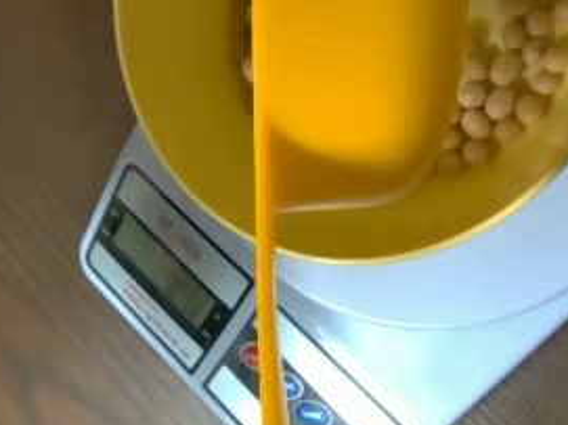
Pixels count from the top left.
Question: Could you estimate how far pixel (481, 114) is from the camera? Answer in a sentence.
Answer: Pixel (481, 114) appears at a camera distance of 6.7 inches.

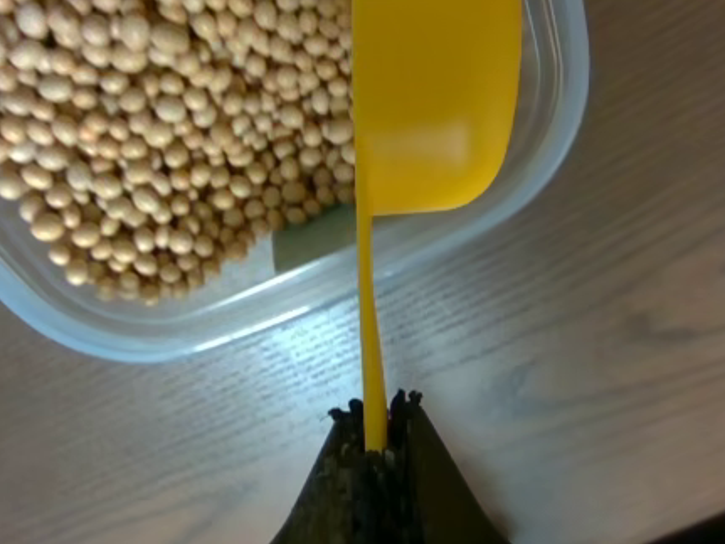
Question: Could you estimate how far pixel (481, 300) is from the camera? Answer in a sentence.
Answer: Pixel (481, 300) appears at a camera distance of 9.8 inches.

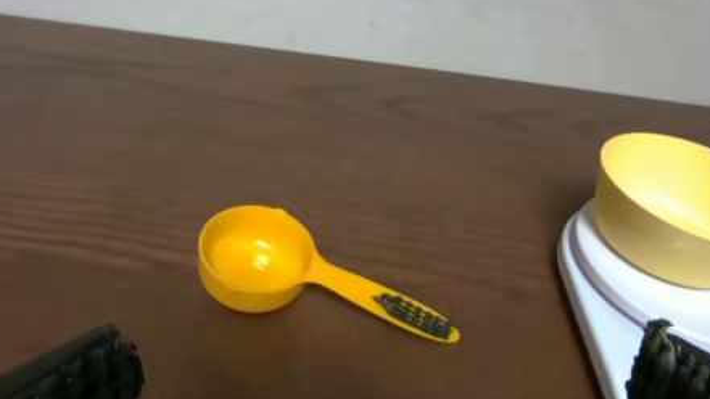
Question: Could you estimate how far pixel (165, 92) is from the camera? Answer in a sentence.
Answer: Pixel (165, 92) appears at a camera distance of 19.2 inches.

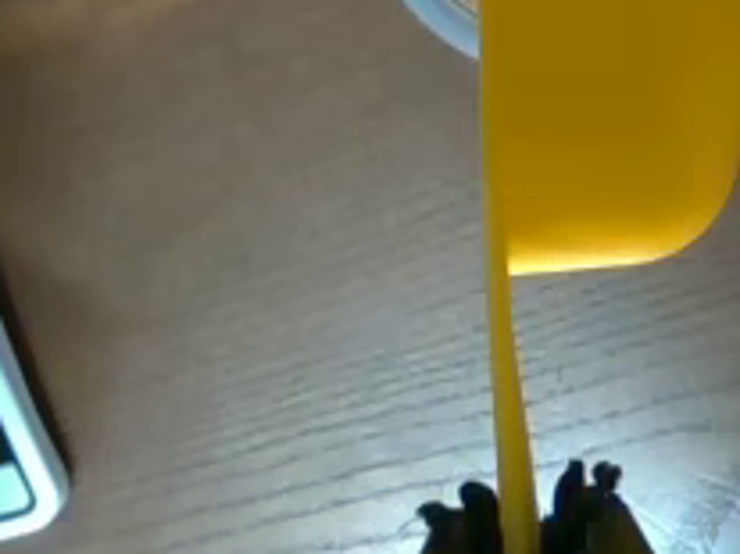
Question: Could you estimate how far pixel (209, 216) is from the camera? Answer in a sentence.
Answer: Pixel (209, 216) appears at a camera distance of 14.0 inches.

